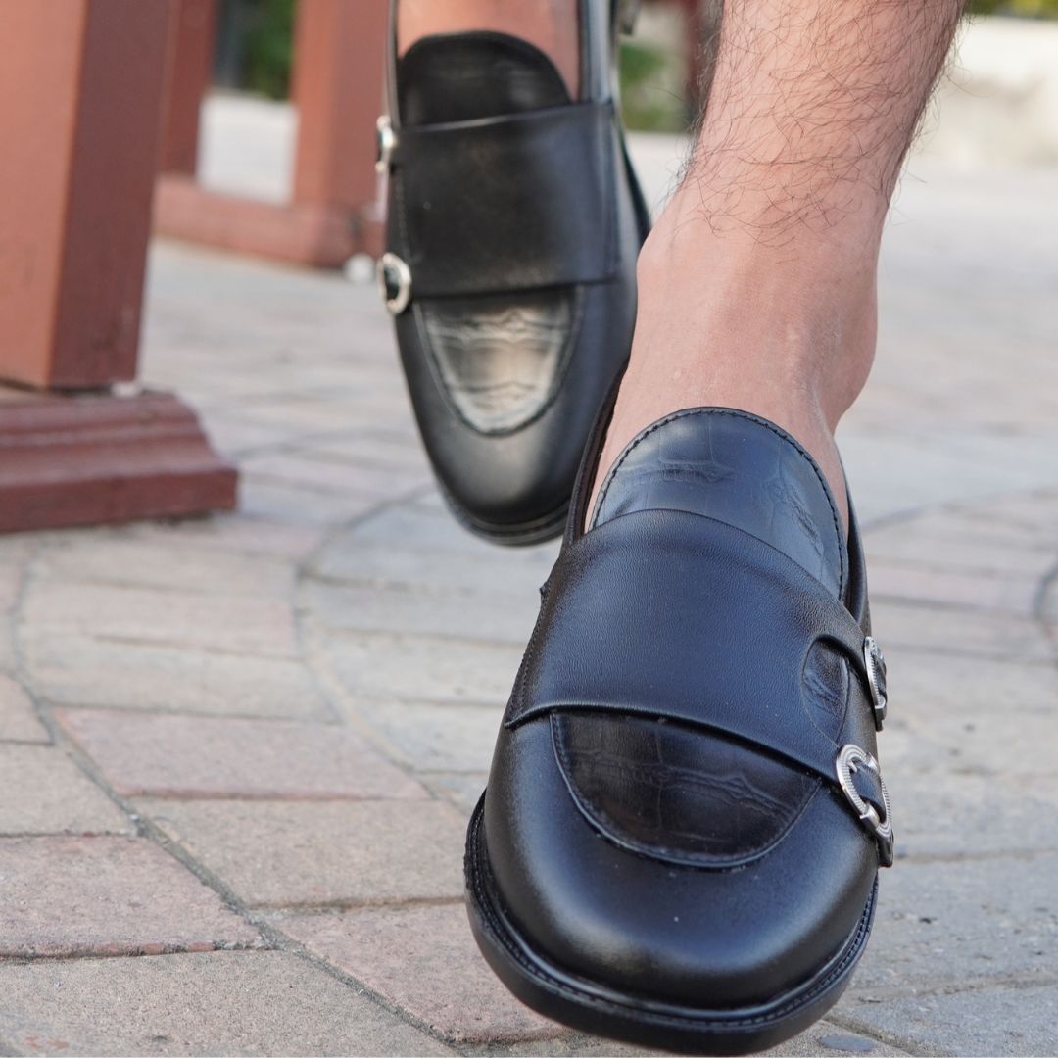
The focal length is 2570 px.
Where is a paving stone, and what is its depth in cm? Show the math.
Position in the image: (232, 756)
Edge pixels: (57, 718), (425, 792)
Size in the image = sqrt((425 - 57)^2 + (792 - 718)^2) = 375 px
Real size ≈ 13.6 cm
Depth = focal length * real size / size in the image = 2570 * 13.6 / 375 = 93.2 cm
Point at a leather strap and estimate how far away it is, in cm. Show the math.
Position in the image: (690, 635)
Edge pixels: (544, 603), (864, 676)
Size in the image = sqrt((864 - 544)^2 + (676 - 603)^2) = 328 px
Real size ≈ 9.6 cm
Depth = focal length * real size / size in the image = 2570 * 9.6 / 328 = 75.2 cm
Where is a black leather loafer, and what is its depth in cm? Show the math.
Position in the image: (689, 752)
Edge pixels: (657, 1043), (731, 413)
Size in the image = sqrt((731 - 657)^2 + (1043 - 413)^2) = 634 px
Real size ≈ 18.0 cm
Depth = focal length * real size / size in the image = 2570 * 18.0 / 634 = 73.0 cm
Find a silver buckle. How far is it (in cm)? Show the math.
Position in the image: (862, 805)
Edge pixels: (846, 745), (890, 865)
Size in the image = sqrt((890 - 846)^2 + (865 - 745)^2) = 128 px
Real size ≈ 3.7 cm
Depth = focal length * real size / size in the image = 2570 * 3.7 / 128 = 74.3 cm
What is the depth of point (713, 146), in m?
0.839
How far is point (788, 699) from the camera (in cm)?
73.8
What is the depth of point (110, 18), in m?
1.269
